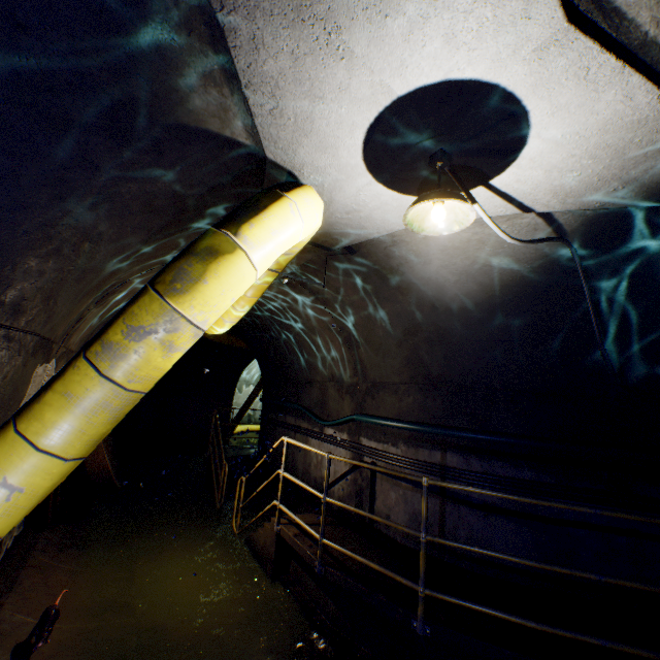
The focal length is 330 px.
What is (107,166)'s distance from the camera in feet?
7.55

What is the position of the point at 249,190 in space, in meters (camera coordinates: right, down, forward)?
(-0.79, -1.36, 3.22)

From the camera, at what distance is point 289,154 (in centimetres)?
255

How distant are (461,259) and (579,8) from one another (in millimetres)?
2363

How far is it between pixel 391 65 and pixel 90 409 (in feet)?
8.09

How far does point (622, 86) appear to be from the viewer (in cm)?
179

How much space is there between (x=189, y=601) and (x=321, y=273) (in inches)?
195

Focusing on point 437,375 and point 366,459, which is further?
point 366,459

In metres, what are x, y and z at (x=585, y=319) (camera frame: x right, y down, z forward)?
(2.94, -0.12, 3.81)

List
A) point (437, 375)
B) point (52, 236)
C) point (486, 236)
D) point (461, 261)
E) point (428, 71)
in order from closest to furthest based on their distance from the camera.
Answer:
point (428, 71), point (52, 236), point (486, 236), point (461, 261), point (437, 375)

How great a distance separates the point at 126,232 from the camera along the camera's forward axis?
120 inches

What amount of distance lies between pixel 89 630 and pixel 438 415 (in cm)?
481

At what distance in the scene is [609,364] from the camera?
3479 millimetres

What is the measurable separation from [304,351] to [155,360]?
18.6 feet

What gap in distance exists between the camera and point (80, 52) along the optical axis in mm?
1715

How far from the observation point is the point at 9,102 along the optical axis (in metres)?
1.73

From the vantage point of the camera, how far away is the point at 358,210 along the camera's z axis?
3234mm

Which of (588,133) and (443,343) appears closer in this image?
(588,133)

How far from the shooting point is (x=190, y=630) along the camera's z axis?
13.1 ft

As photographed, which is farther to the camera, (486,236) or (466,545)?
(486,236)

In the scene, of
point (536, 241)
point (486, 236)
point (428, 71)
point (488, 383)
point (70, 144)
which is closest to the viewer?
point (428, 71)

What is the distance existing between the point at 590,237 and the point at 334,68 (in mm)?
2952

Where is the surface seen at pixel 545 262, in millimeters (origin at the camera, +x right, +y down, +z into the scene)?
(2307, -725, 3541)
